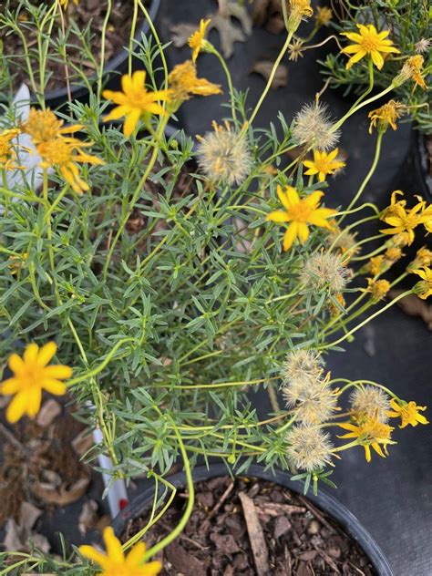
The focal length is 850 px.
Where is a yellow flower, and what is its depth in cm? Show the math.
Position in the image: (300, 214)
Opposite edges: (268, 220), (334, 210)
Size in pixels = sqrt((334 - 268)**2 + (220 - 210)**2) = 67 px
Physical size ~ 3.1 cm
Depth = focal length * physical size / size in pixels = 850 * 3.1 / 67 = 39.3 cm
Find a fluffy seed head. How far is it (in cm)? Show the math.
Position in the image: (224, 155)
Opposite edges: (213, 122), (238, 183)
Size in pixels = sqrt((238 - 213)**2 + (183 - 122)**2) = 66 px
Physical size ~ 3.3 cm
Depth = focal length * physical size / size in pixels = 850 * 3.3 / 66 = 42.5 cm
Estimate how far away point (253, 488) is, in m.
0.570
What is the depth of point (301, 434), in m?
0.449
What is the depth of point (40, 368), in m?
0.349
